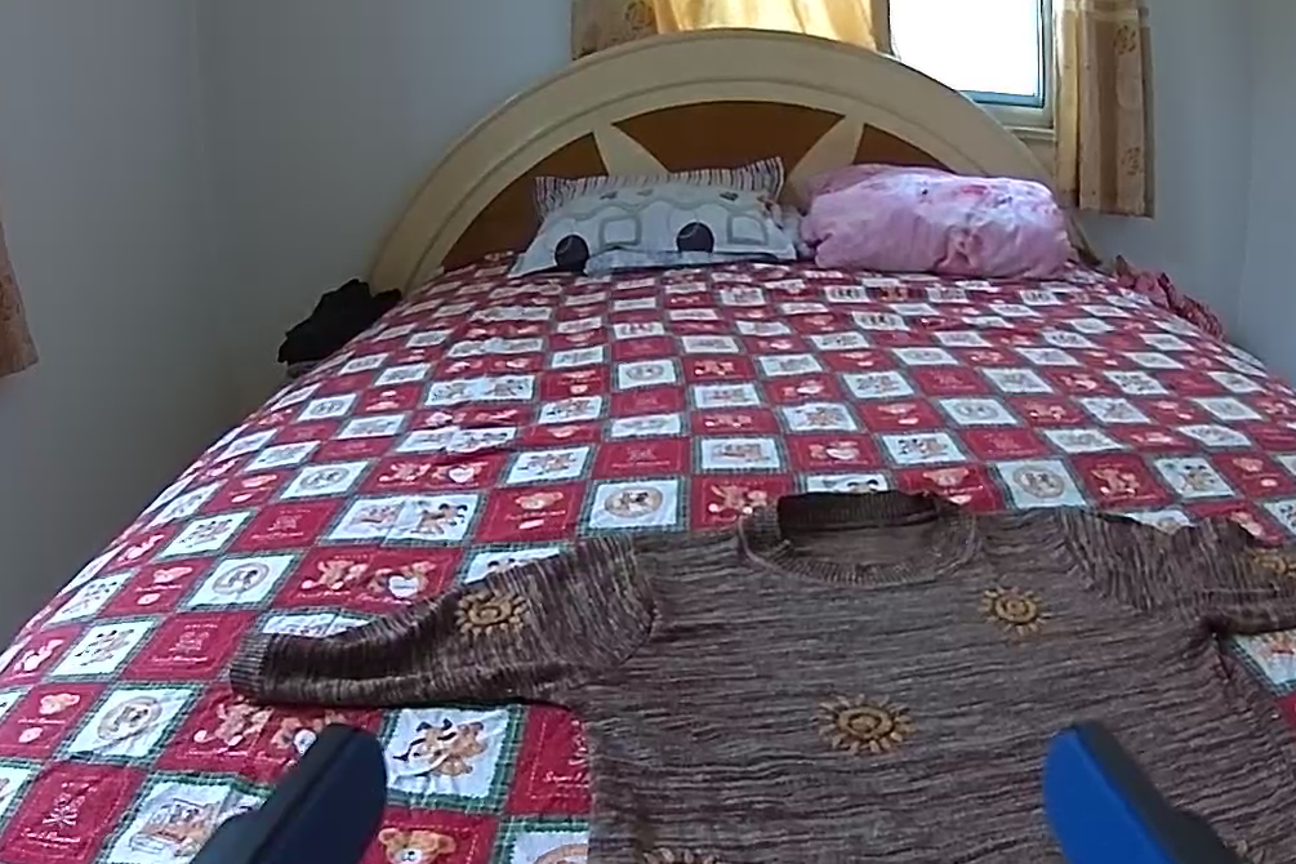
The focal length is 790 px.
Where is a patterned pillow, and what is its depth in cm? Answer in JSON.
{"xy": [636, 226], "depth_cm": 152.2}
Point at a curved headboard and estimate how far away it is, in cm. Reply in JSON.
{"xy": [700, 97], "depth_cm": 162.5}
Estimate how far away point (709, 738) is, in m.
0.407
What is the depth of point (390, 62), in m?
1.590
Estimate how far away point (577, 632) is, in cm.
49.7
